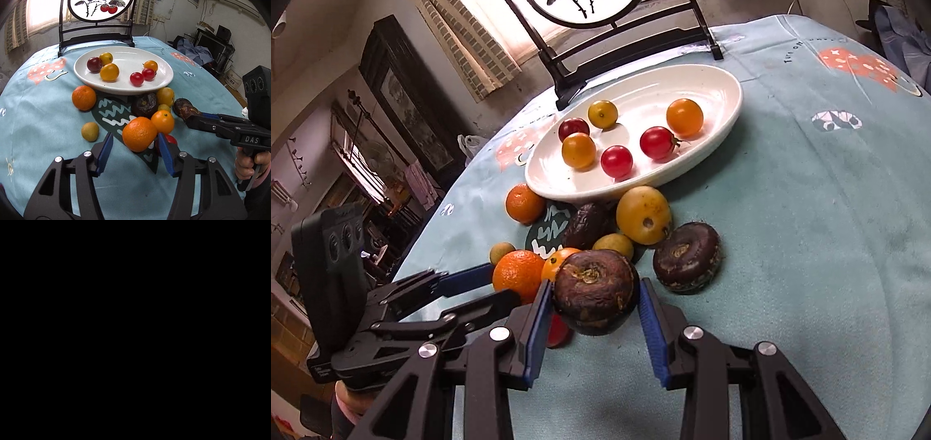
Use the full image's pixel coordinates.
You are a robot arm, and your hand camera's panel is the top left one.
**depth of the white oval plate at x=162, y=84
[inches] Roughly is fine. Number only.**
8

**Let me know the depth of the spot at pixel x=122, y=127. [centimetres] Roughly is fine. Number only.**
16

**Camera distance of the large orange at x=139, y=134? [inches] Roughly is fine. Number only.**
5

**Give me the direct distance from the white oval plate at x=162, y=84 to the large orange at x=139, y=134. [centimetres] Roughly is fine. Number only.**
12

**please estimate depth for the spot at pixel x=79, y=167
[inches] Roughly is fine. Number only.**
2

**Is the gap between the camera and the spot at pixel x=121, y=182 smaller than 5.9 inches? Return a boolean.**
true

